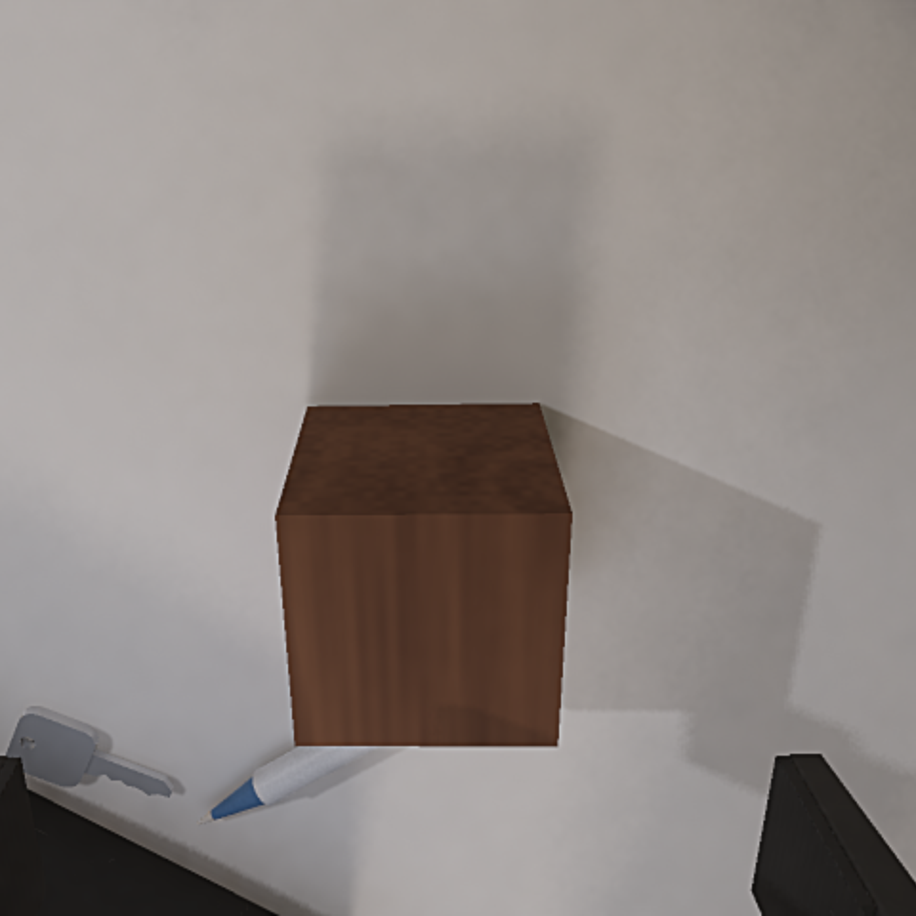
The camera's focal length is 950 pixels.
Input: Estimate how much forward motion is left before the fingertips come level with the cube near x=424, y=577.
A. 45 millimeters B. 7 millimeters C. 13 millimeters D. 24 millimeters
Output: A
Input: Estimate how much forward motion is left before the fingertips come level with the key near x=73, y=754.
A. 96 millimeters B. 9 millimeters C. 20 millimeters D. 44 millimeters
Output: A
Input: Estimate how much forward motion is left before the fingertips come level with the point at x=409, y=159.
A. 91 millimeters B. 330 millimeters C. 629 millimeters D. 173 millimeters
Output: A
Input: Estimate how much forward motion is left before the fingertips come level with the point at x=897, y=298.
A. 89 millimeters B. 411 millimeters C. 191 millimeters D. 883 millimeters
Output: A
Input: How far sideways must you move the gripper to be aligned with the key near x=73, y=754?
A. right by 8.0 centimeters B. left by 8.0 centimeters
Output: B
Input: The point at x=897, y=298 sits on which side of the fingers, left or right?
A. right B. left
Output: A
